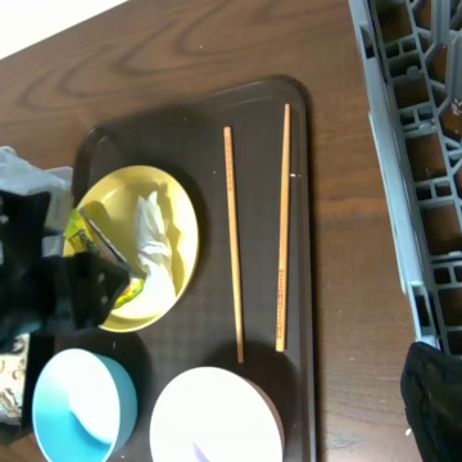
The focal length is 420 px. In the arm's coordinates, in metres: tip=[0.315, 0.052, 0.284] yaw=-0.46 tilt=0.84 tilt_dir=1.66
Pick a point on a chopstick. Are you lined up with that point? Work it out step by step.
Chopstick: pixel (227, 130)
Spot straight below the gripper: (370, 353)
Gap right in the image ≈ -0.117 m
Gap up in the image ≈ 0.225 m
Image right, in the arm's axes = (cos(yaw), sin(yaw)) = (cos(-0.46), sin(-0.46)) = (0.896, -0.444)
Image up, in the arm's axes = (-sin(yaw), cos(yaw)) = (0.444, 0.896)
Move = gap right * image right + gap up * image up = -0.117 * (0.896, -0.444) + 0.225 * (0.444, 0.896) = (-0.005, 0.254) m
Goal = tip + move = (0.315, 0.052) + (-0.005, 0.254) = (0.310, 0.306) m
Distance to move = sqrt((-0.005)^2 + 0.254^2) = 0.254 m
Lined up (within 0.02 m)? 0.254 >= 0.02, so no
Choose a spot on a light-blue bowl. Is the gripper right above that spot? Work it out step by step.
Light-blue bowl: pixel (85, 402)
Spot straight below the gripper: (370, 353)
Gap right in the image ≈ -0.291 m
Gap up in the image ≈ -0.056 m
Image right, in the arm's axes = (cos(yaw), sin(yaw)) = (cos(-0.46), sin(-0.46)) = (0.896, -0.444)
Image up, in the arm's axes = (-sin(yaw), cos(yaw)) = (0.444, 0.896)
Move = gap right * image right + gap up * image up = -0.291 * (0.896, -0.444) + (-0.056) * (0.444, 0.896) = (-0.286, 0.079) m
Goal = tip + move = (0.315, 0.052) + (-0.286, 0.079) = (0.029, 0.131) m
Distance to move = sqrt((-0.286)^2 + 0.079^2) = 0.297 m
Lined up (within 0.02 m)? 0.297 >= 0.02, so no
